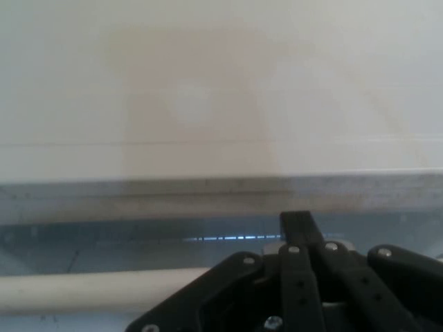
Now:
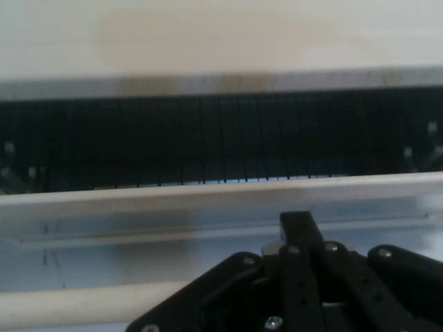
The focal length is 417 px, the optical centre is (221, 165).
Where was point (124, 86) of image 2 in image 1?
[130, 187]
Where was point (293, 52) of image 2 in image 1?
[290, 157]
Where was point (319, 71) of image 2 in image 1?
[315, 176]
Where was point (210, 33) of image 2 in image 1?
[212, 136]
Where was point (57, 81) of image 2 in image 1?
[67, 183]
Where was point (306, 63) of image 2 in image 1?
[303, 168]
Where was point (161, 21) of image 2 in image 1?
[167, 124]
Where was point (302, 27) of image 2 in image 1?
[299, 132]
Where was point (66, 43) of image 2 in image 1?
[76, 146]
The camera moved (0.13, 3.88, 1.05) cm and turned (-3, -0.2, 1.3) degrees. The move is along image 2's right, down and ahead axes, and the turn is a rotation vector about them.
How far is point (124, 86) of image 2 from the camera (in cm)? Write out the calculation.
Same point in image 1: (130, 187)
Lens distortion: small
Corrected for the turn = (130, 187) rotated by (3, 0.2, -1.3) degrees = (132, 167)
Disparity in y = 167 - 86 = 81 px
Pixels from centre = 167 - 165 = 2 px
Depth = (focal length × move down - pixels from centre × move ahead) / disparity = (417 × 3.88 - 2 × 1.05) / 81 = (1617.96 - 2.1) / 81 = 1615.86 / 81 = 19.9 cm
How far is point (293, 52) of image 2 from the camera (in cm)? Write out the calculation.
Same point in image 1: (290, 157)
Lens distortion: small
Corrected for the turn = (290, 157) rotated by (3, 0.2, -1.3) degrees = (291, 134)
Disparity in y = 134 - 52 = 82 px
Pixels from centre = 134 - 165 = -31 px
Depth = (focal length × move down - pixels from centre × move ahead) / disparity = (417 × 3.88 - (-31) × 1.05) / 82 = (1617.96 - (-32.55)) / 82 = 1650.51 / 82 = 20.1 cm
